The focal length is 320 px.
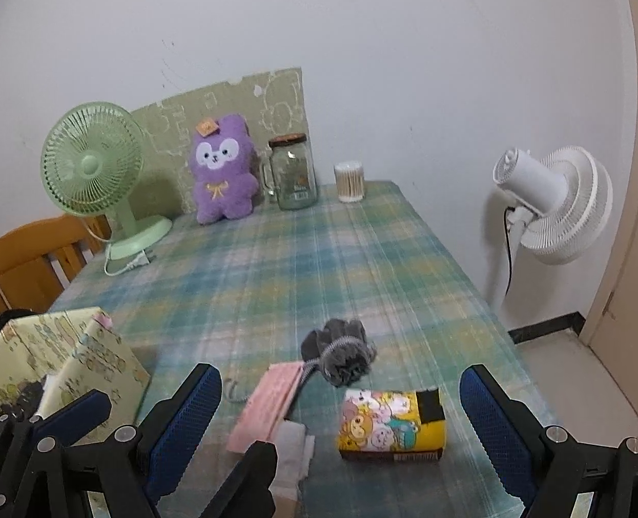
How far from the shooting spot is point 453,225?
2.498ft

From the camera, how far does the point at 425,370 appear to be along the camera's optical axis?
245 millimetres

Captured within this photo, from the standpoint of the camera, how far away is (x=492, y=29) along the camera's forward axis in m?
0.503

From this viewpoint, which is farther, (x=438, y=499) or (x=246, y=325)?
(x=246, y=325)

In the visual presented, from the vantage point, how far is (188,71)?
1.785ft

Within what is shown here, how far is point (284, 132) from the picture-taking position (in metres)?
0.633

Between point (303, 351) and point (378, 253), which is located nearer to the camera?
point (303, 351)

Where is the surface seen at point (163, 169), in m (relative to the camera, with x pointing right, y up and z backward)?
(-0.360, 0.211, -0.648)

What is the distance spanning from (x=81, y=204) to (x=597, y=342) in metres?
1.660

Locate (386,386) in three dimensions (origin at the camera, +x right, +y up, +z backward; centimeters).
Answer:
(5.4, -10.4, -23.8)

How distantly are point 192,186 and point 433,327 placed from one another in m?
0.608

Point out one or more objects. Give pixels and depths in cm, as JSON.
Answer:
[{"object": "pink packet", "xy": [268, 407], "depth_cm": 21.4}, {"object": "patterned storage box", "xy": [86, 364], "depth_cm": 19.0}, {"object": "counter", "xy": [322, 266], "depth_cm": 41.0}]

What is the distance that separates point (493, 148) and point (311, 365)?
2.279 feet

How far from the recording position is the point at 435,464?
172 mm

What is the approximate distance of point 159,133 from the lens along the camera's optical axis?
0.606 m

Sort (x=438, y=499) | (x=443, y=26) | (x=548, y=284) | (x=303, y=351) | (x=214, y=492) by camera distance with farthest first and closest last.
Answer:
(x=548, y=284) > (x=443, y=26) > (x=303, y=351) > (x=214, y=492) > (x=438, y=499)

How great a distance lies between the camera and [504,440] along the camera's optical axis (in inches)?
2.62

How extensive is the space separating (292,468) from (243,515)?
0.413ft
